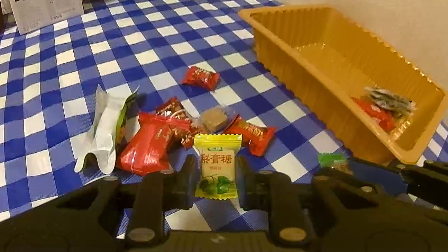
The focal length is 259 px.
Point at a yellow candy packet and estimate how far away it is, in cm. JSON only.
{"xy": [216, 159], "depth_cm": 15.0}
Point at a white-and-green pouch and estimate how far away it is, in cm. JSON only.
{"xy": [105, 133], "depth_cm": 21.0}
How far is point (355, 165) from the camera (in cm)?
16.4
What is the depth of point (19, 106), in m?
0.245
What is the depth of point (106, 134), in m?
0.210
